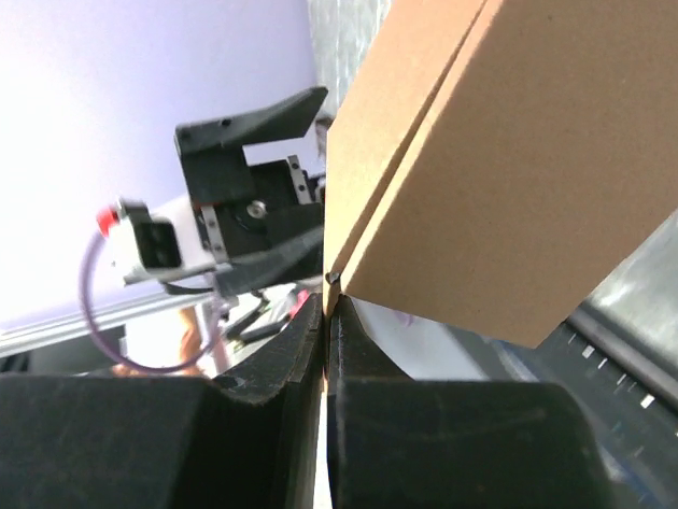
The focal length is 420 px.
The front-to-back separation from the spot at <519, 458> back to the spot at <450, 153> is 5.6cm.
Along the camera's viewing axis, the spot at <73, 115> is 71.3cm out.
As for the spot at <250, 276> and the spot at <567, 79>, the farther away is the spot at <250, 276>.
In this image, the depth of the spot at <310, 320> is roughly 11.4cm.
From where the picture was taken, the spot at <609, 139> is about 8.5cm away.
Measured point to point, the spot at <609, 139> and the spot at <73, 115> are 83.2cm apart.
